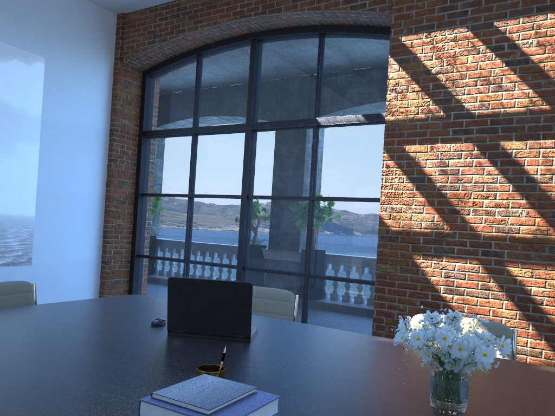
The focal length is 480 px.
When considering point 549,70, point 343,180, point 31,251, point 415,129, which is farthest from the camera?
point 31,251

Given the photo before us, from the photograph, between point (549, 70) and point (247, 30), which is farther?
point (247, 30)

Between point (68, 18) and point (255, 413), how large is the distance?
5.89 metres

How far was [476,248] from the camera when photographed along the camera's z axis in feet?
12.7

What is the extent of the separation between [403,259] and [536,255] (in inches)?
40.3

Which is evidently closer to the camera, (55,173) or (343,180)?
(343,180)

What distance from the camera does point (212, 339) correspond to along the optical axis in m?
2.21

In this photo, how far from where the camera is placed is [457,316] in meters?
1.58

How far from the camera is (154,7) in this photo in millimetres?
5938

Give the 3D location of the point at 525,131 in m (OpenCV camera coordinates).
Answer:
(1.92, -0.74, 3.73)

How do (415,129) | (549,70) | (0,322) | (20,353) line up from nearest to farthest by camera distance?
(20,353) < (0,322) < (549,70) < (415,129)

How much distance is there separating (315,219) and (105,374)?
3.73 metres

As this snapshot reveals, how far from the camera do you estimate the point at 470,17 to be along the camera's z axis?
3967 millimetres

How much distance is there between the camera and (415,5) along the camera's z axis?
166 inches

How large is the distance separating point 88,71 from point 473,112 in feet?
14.9

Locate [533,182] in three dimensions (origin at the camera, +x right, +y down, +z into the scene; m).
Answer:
(1.96, -0.34, 3.68)

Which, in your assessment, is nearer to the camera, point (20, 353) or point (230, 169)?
point (20, 353)

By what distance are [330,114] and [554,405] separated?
3.99 meters

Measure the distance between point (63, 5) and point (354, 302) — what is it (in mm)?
4747

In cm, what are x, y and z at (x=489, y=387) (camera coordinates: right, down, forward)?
(77, 58, 174)

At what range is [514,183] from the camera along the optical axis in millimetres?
3749

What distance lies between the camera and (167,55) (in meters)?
6.18

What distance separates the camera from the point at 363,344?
2.30 m
